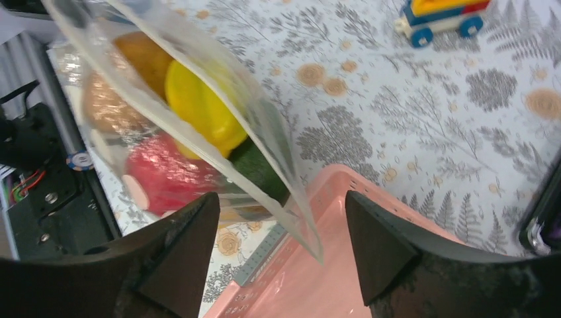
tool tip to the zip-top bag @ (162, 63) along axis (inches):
4
